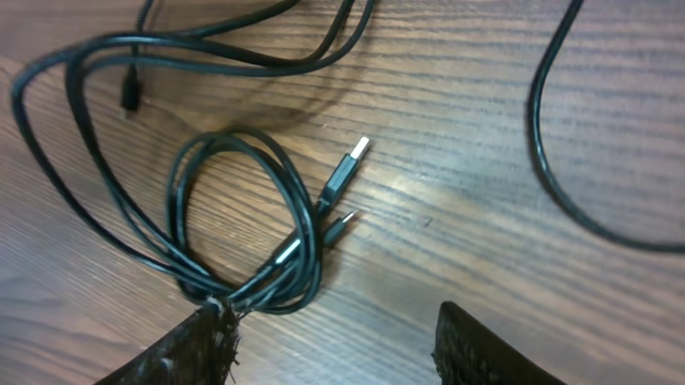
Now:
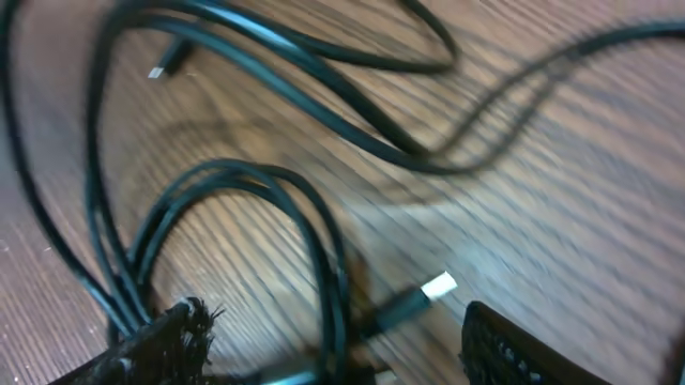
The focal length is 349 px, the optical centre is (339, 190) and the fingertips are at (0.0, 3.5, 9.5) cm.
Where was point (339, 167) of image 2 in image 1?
[271, 109]
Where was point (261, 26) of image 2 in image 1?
[149, 36]
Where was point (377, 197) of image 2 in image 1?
[303, 115]
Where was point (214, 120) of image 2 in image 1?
[177, 124]
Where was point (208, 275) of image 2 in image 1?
[223, 224]
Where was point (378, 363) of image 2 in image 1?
[343, 214]
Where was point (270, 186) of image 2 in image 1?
[231, 145]
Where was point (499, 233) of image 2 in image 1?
[390, 94]
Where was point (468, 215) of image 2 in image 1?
[365, 94]
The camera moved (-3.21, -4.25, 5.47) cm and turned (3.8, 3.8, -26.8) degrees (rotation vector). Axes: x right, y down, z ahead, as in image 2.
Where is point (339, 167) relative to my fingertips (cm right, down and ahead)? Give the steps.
Match in image 1: (271, 109)
Lens distortion: small
Without the rotation = (271, 109) rotated by (-3.8, -3.8, 26.8) degrees = (287, 104)
Disparity in y = 104 - 167 = -63 px
Pixels from centre = 104 - 190 = -86 px
Depth = (focal length * move down - pixels from centre * move ahead) / disparity = (349 * (-4.25) - (-86) * 5.47) / (-63) = (-1483.25 - (-470.42)) / (-63) = -1012.83 / (-63) = 16.1 cm
Right of the camera = (x - centre x) * depth / focal length = (339 - 339) * 16.1 / 349 = 0.0 cm
Down from the camera = (y - centre y) * depth / focal length = (167 - 190) * 16.1 / 349 = -1.1 cm
From the fingertips = (right, down, depth) - fingertips = (0.0, -1.1, 16.1) - (0.0, 3.5, 9.5) = (0.0, -4.6, 6.6) cm
If I closed now, would that point be between the fingertips? no
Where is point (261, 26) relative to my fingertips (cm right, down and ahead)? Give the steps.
Match in image 1: (149, 36)
Lens distortion: small
Without the rotation = (149, 36) rotated by (-3.8, -3.8, 26.8) degrees = (212, -15)
Disparity in x = 212 - 261 = -49 px
Pixels from centre = 212 - 339 = -127 px
Depth = (focal length * move right - pixels from centre * move ahead) / disparity = (349 * (-3.21) - (-127) * 5.47) / (-49) = (-1120.29 - (-694.69)) / (-49) = -425.6 / (-49) = 8.7 cm
Right of the camera = (x - centre x) * depth / focal length = (261 - 339) * 8.7 / 349 = -1.9 cm
Down from the camera = (y - centre y) * depth / focal length = (26 - 190) * 8.7 / 349 = -4.1 cm
From the fingertips = (right, down, depth) - fingertips = (-1.9, -4.1, 8.7) - (0.0, 3.5, 9.5) = (-1.9, -7.6, -0.8) cm
If I closed now, would that point be between the fingertips? no
